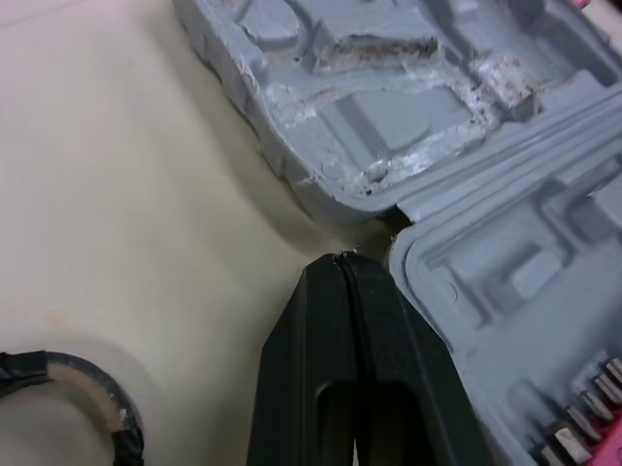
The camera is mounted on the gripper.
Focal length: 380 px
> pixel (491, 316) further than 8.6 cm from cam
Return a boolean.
true
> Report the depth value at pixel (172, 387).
approx. 8.8 cm
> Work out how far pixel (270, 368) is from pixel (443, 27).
approx. 18.3 cm
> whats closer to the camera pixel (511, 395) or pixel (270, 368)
pixel (270, 368)
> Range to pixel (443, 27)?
approx. 18.2 cm
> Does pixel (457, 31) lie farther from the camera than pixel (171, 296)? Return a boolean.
true
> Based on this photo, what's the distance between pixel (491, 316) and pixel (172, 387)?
approx. 8.6 cm
